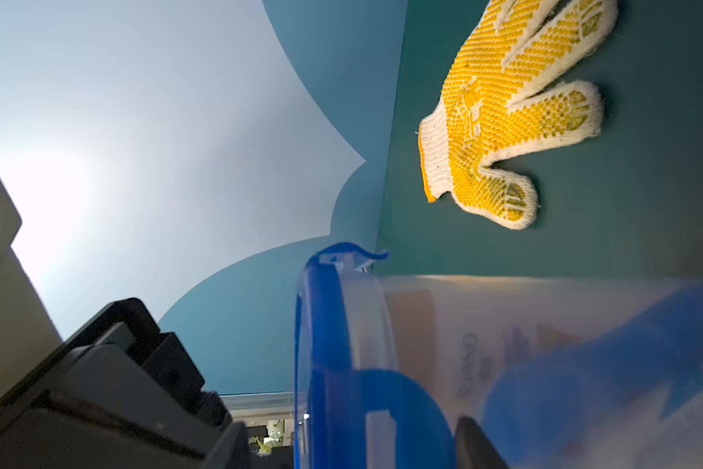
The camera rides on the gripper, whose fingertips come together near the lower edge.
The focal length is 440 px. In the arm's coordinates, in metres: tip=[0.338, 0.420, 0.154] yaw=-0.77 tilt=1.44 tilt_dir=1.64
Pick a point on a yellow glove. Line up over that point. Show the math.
Yellow glove: pixel (514, 76)
Going straight down, the gripper lands at: (594, 443)
Offset right in the image: about -0.119 m
Offset up in the image: about 0.164 m
Image right, in the arm's axes = (cos(yaw), sin(yaw)) = (cos(-0.77), sin(-0.77)) = (0.718, -0.696)
Image up, in the arm's axes = (-sin(yaw), cos(yaw)) = (0.696, 0.718)
Move = offset right * image right + offset up * image up = -0.119 * (0.718, -0.696) + 0.164 * (0.696, 0.718) = (0.029, 0.201) m
Goal = tip + move = (0.338, 0.420) + (0.029, 0.201) = (0.367, 0.621) m
Distance to move = sqrt(0.029^2 + 0.201^2) = 0.203 m
Lined up to begin with (within 0.02 m)? 0.203 >= 0.02, so no
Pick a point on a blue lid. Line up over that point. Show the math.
Blue lid: pixel (317, 348)
Going straight down, the gripper lands at: (594, 443)
Offset right in the image: about 0.007 m, after correcting for the viewing angle (in raw pixels, the point is left of the landing spot)
Offset up in the image: about 0.020 m
Image right, in the arm's axes = (cos(yaw), sin(yaw)) = (cos(-0.77), sin(-0.77)) = (0.718, -0.696)
Image up, in the arm's axes = (-sin(yaw), cos(yaw)) = (0.696, 0.718)
Move = offset right * image right + offset up * image up = 0.007 * (0.718, -0.696) + 0.020 * (0.696, 0.718) = (0.019, 0.009) m
Goal = tip + move = (0.338, 0.420) + (0.019, 0.009) = (0.357, 0.429) m
Distance to move = sqrt(0.019^2 + 0.009^2) = 0.021 m
Lined up to begin with (within 0.02 m)? 0.021 >= 0.02, so no
